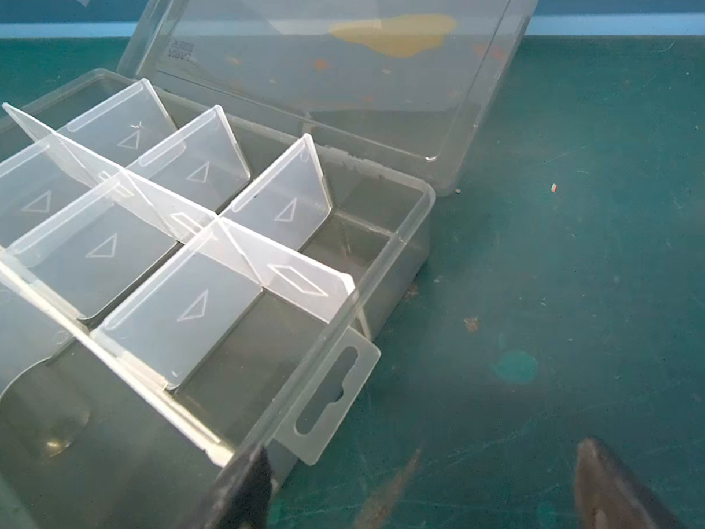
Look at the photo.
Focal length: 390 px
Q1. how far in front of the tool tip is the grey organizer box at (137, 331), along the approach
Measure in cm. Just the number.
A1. 6.2

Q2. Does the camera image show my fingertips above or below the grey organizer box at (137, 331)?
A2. below

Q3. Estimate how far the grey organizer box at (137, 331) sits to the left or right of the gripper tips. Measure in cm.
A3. left by 10.9

